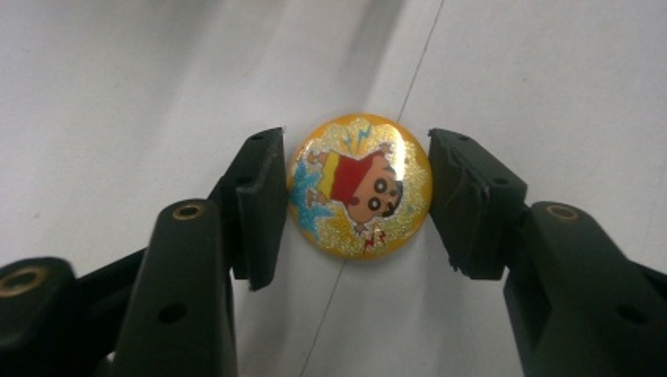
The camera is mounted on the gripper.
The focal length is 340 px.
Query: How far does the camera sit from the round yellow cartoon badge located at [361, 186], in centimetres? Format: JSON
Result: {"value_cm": 10.3}
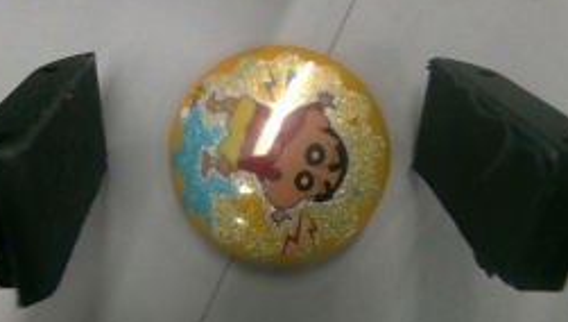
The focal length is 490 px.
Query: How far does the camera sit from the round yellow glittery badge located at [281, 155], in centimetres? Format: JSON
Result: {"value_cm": 9.6}
